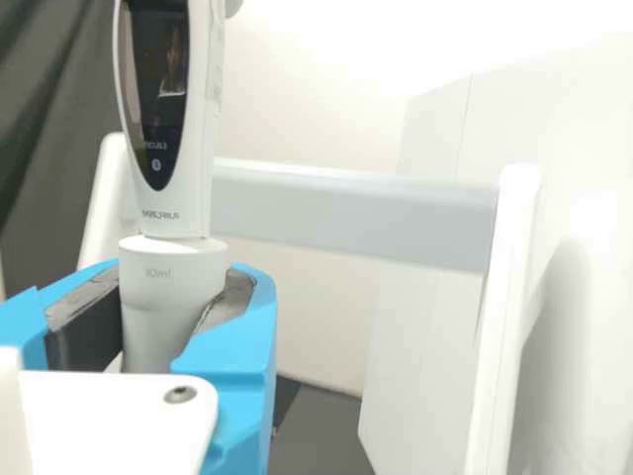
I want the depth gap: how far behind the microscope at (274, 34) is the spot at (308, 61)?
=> No microscope in view
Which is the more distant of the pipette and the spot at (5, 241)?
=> The spot at (5, 241)
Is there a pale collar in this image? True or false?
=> True
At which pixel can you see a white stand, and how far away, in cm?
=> (506, 257), 23.7 cm
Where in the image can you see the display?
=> (163, 89)
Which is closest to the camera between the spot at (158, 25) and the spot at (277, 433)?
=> The spot at (158, 25)
